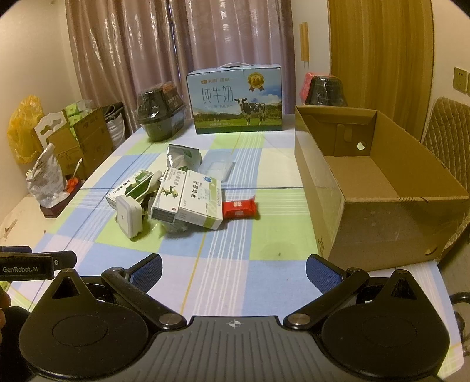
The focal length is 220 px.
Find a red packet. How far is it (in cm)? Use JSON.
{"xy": [238, 208], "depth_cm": 36.4}
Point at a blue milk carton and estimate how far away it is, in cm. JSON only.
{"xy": [236, 100], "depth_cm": 59.0}
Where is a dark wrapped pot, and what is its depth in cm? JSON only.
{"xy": [160, 116], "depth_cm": 60.5}
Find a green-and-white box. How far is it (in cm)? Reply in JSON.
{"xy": [131, 189], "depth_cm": 42.6}
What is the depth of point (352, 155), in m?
0.489
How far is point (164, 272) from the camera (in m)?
0.298
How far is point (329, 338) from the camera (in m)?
0.046
